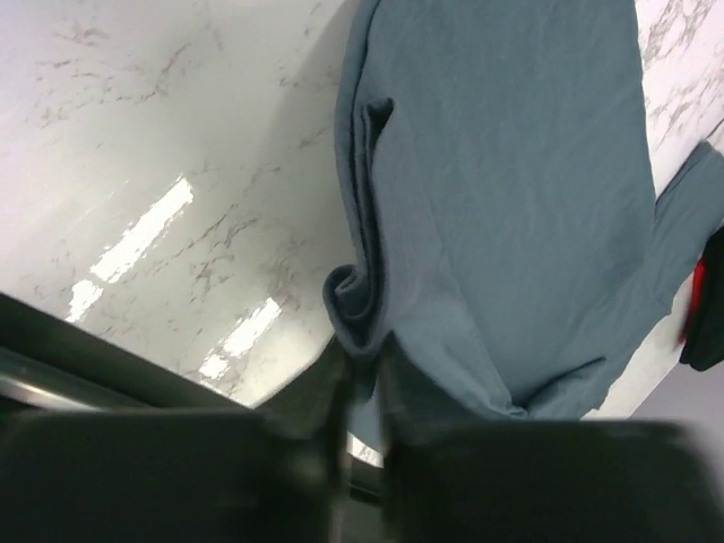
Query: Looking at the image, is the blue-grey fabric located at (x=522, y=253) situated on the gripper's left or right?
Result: Right
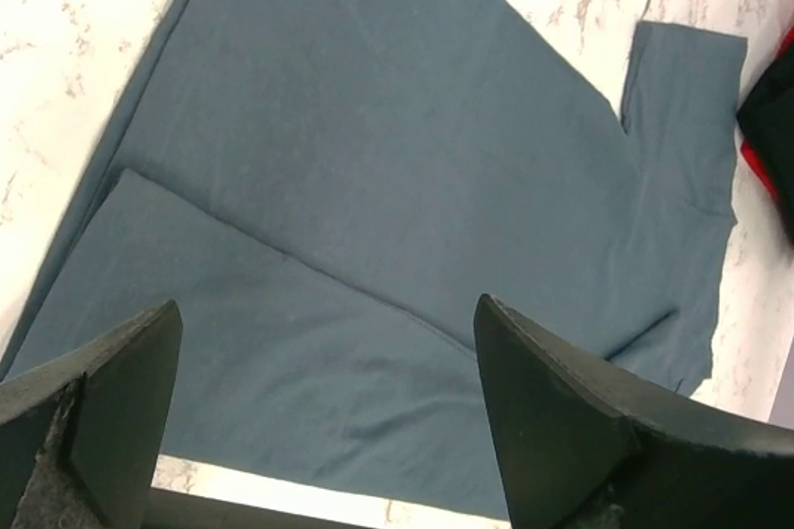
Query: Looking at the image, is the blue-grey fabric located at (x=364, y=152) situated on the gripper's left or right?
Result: Right
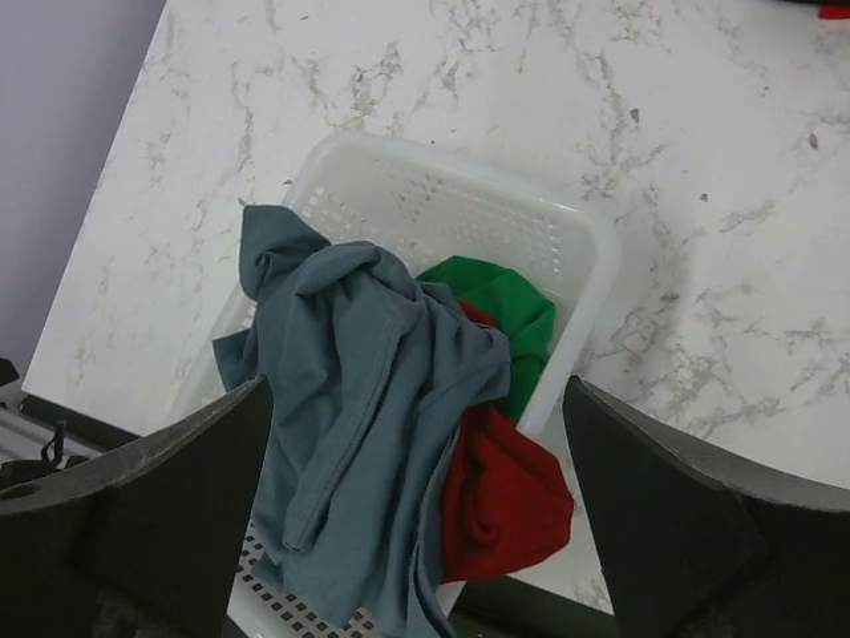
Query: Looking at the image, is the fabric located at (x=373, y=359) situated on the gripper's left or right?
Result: Left
